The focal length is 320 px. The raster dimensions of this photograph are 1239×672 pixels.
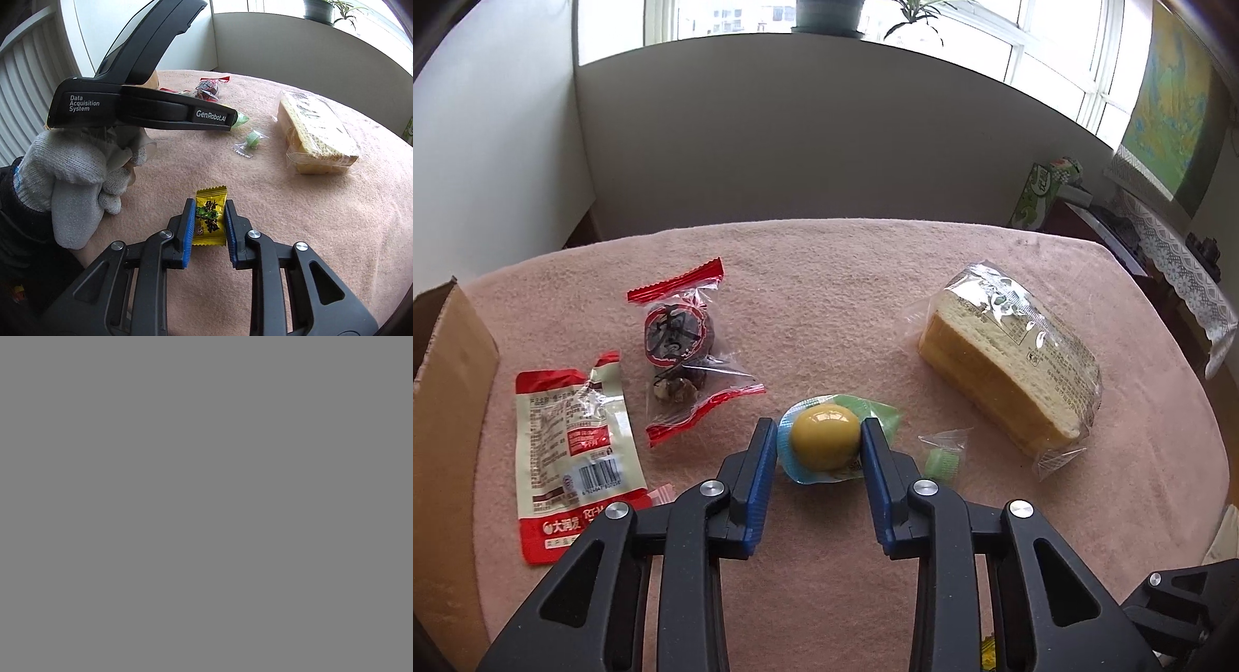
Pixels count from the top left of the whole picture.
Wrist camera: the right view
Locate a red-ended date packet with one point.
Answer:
[678, 341]

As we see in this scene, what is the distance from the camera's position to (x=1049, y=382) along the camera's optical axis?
122 mm

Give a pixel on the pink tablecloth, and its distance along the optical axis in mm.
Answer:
(878, 289), 203 mm

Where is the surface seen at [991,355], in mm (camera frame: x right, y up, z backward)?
(75, -8, -133)

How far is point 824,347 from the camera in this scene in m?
0.167

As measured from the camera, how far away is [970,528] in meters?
0.060

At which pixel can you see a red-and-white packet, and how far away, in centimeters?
[574, 441], 10.3 centimeters

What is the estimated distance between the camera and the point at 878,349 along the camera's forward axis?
0.171 m

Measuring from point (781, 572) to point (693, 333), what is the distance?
0.342ft

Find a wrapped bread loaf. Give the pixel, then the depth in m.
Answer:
(1013, 362), 0.128 m

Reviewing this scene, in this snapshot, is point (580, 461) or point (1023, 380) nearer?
point (580, 461)

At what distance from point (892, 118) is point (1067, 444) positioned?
2.244 ft

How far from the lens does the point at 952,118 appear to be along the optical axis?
0.576m

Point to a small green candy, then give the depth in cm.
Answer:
(943, 459), 12.1 cm

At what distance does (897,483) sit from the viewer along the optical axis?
0.079m

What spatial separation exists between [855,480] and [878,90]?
688 millimetres

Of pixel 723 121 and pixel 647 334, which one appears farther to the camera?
pixel 723 121

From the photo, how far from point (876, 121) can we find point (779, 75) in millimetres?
224

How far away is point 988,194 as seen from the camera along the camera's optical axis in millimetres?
752

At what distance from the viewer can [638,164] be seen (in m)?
0.513

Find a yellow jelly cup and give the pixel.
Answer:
(826,444)

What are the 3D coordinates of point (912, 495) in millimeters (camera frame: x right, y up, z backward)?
(23, -41, -74)

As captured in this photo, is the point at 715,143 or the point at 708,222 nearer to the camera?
the point at 715,143
